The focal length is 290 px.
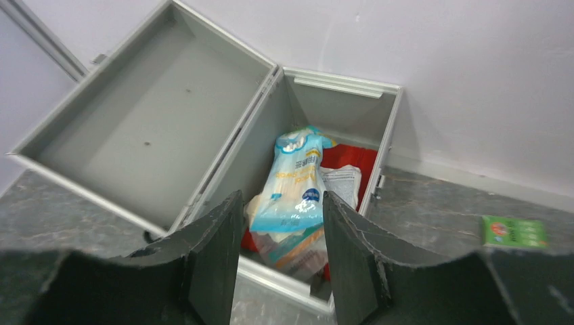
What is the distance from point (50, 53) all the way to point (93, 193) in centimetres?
50.2

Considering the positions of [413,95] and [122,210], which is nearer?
[122,210]

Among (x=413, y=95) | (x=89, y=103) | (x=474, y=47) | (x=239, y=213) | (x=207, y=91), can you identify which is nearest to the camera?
(x=239, y=213)

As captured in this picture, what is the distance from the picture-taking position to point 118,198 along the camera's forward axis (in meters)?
0.296

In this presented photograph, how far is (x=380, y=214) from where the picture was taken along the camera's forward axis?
377mm

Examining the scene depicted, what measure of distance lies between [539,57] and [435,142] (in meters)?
0.151

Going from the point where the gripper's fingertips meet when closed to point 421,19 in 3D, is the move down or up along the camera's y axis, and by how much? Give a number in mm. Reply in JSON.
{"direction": "up", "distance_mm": 148}

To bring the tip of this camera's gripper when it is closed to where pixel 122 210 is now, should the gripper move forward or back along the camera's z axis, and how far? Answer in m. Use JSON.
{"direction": "forward", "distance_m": 0.120}

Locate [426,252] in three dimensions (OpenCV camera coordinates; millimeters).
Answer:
(35, 22, 72)

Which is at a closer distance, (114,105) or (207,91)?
(114,105)

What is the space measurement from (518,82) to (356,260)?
29.9cm

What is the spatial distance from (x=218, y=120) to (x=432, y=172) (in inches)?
11.69

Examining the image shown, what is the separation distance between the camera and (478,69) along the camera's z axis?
0.280 meters

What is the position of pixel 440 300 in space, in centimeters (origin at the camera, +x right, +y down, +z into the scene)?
(2.2, 2.0, 4.2)

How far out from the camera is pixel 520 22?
0.765 feet

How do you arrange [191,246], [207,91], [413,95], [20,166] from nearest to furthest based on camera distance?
[191,246]
[413,95]
[207,91]
[20,166]

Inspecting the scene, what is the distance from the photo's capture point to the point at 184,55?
37.5 centimetres

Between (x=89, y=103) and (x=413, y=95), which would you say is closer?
(x=89, y=103)

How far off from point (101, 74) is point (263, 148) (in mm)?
198

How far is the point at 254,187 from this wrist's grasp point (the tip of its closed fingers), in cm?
24.4

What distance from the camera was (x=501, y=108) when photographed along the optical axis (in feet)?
0.995

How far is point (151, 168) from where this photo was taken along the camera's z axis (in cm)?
32.0

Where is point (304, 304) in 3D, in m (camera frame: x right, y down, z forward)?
(0.015, 0.115, 0.238)

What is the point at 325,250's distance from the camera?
1.028 feet

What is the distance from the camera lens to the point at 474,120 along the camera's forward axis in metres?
0.329

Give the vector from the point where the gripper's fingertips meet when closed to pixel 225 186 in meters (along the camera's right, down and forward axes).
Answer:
(-0.065, 0.009, 0.175)

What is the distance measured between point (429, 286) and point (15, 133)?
2.538 feet
